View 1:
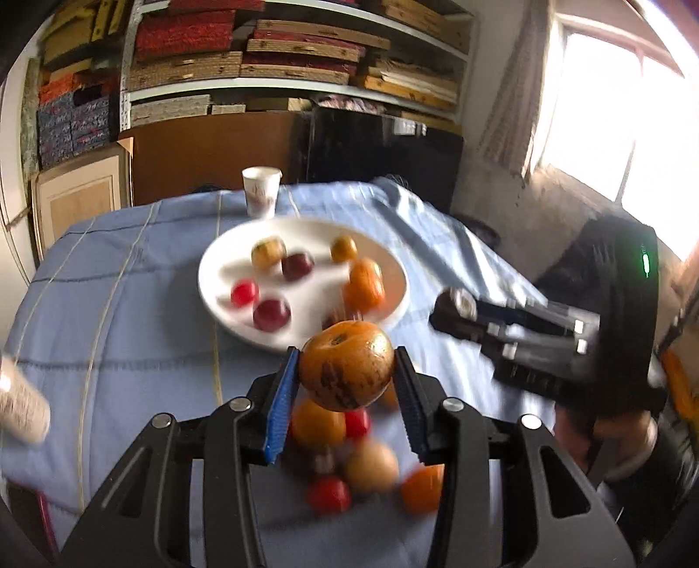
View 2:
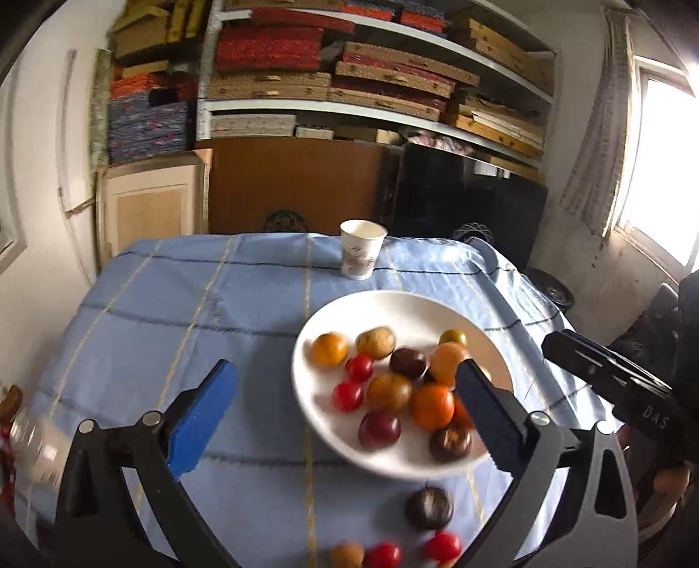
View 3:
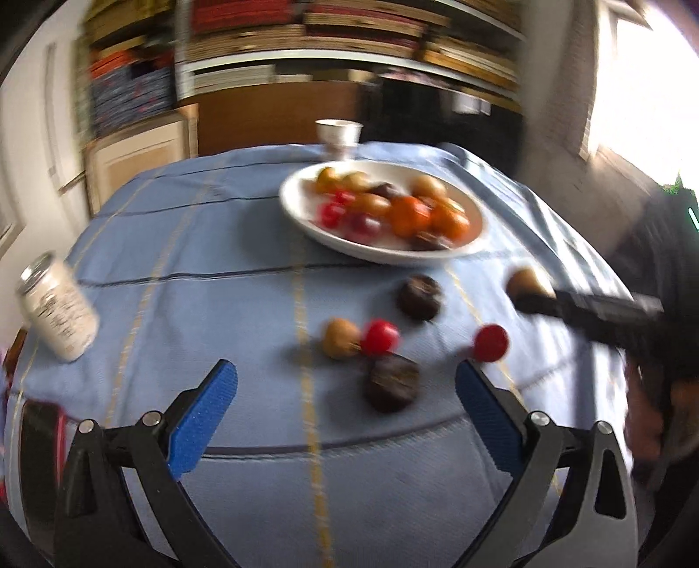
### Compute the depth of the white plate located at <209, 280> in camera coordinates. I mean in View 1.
28.4 cm

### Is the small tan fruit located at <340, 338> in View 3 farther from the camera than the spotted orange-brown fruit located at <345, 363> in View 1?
yep

